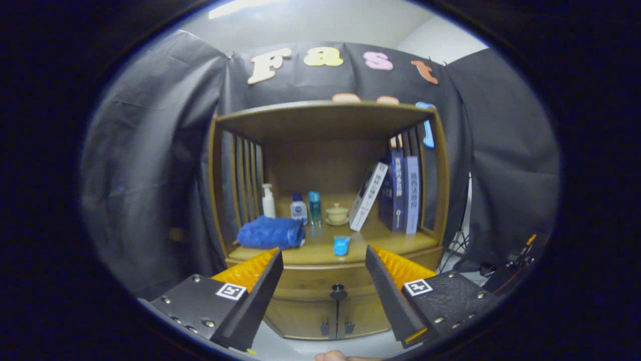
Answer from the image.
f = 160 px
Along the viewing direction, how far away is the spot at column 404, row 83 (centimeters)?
roughly 69.6 centimeters
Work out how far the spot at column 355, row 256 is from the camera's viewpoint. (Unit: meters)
roughly 0.333 meters
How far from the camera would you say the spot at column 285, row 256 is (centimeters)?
roughly 34.3 centimeters
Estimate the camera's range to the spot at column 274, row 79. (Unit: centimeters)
roughly 69.4 centimeters
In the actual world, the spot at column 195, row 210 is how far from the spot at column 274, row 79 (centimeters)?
roughly 89.1 centimeters
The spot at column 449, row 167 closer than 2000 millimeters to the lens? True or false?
true
